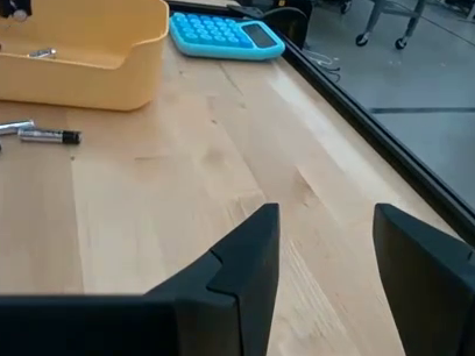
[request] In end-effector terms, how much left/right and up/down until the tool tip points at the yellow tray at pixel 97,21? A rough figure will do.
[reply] 0.24 metres to the left and 0.04 metres up.
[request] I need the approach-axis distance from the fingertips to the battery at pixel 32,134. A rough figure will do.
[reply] 0.19 metres.
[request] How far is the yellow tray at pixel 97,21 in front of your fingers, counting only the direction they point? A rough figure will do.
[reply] 0.36 metres.
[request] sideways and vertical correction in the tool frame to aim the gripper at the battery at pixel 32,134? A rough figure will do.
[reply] 0.22 metres to the left and 0.04 metres down.
